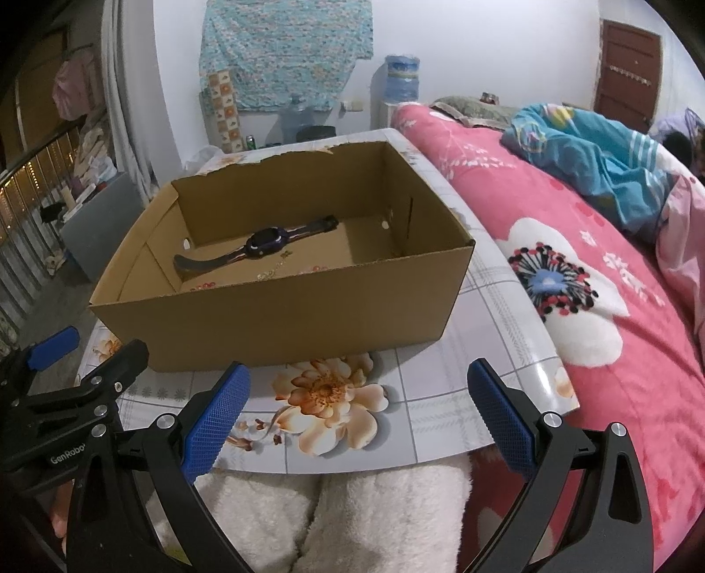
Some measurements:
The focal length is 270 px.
[request] Depth ordering question: the point at [406, 253] in front of the point at [222, 137] relative to the camera? (yes/no)
[reply] Yes
[request] Would the point at [400, 91] be more than 0.83 m from the camera in this shot? (yes/no)
[reply] Yes
[request] Say the depth of the point at [350, 448]. Give it in metres.
[reply] 0.19 m
[request] Give the depth of the point at [421, 73] relative to the camera. Give it in metres.
[reply] 1.51 m
[request] Note to self: check how much farther the point at [251, 149] is from the camera than the point at [168, 155]. Give it in metres.
[reply] 0.46 m
[request] Please give distance of the point at [350, 448] from the point at [406, 253]. Give it in metres.
[reply] 0.21 m
